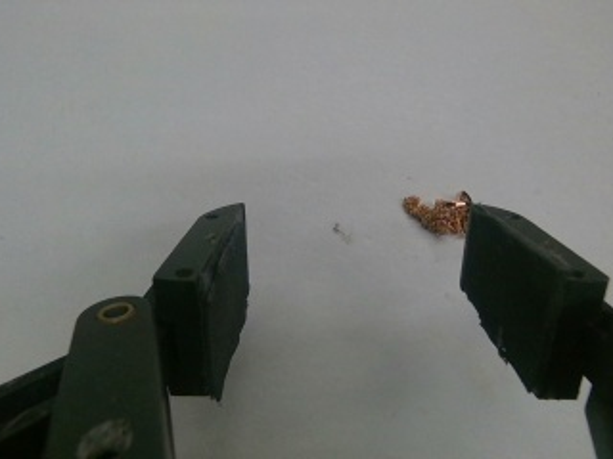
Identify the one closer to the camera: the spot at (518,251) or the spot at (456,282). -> The spot at (518,251)
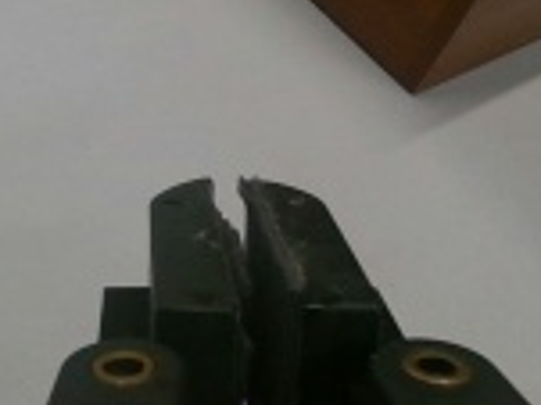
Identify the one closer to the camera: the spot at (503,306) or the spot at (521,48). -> The spot at (503,306)
